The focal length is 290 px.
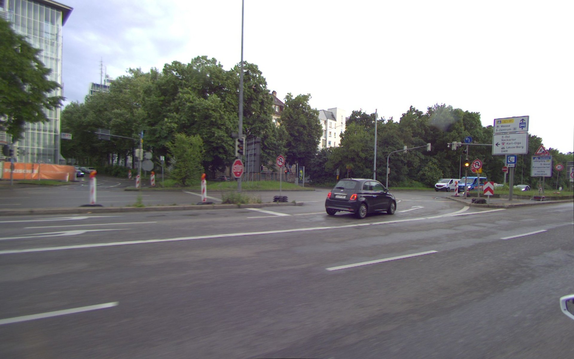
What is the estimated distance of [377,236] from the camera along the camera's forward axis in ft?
23.7

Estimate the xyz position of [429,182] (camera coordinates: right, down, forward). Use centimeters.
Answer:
(2571, 7, 5383)

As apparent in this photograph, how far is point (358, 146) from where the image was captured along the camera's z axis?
46.9 meters

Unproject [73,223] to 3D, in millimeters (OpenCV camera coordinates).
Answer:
(-5578, 1038, 7631)

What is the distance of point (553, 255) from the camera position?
5853 millimetres

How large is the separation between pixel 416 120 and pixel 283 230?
192 ft

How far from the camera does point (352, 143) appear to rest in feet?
155

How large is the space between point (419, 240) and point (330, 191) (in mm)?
4470

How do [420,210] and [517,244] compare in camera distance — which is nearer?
[517,244]

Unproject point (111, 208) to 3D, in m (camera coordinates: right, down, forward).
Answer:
(-6.47, 0.92, 10.71)

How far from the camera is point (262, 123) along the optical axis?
4197 centimetres

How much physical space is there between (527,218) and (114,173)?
68.3 metres

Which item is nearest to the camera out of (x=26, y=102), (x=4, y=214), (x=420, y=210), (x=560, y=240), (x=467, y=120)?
(x=560, y=240)

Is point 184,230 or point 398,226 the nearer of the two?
point 184,230

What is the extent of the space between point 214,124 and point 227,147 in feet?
10.0

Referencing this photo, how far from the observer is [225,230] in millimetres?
7320

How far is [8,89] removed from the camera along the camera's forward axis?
74.3 feet

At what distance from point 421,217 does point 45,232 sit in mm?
11238

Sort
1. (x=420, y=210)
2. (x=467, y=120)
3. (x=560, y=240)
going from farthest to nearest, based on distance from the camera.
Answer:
(x=467, y=120) → (x=420, y=210) → (x=560, y=240)

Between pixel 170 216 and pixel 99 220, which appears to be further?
pixel 170 216

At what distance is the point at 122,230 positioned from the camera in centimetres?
702

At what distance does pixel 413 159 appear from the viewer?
177ft

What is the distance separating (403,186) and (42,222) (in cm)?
4774
